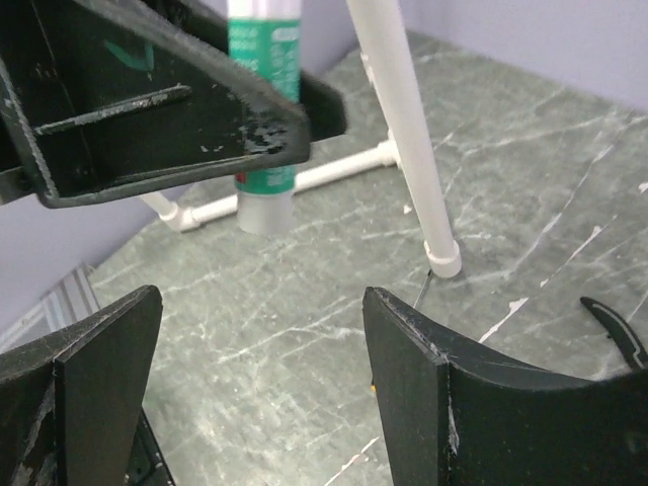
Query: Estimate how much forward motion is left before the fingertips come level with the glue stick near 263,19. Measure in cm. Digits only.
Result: 3.2
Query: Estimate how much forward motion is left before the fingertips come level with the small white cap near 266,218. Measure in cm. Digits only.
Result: 1.2
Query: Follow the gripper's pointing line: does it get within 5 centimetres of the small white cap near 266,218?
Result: Yes.
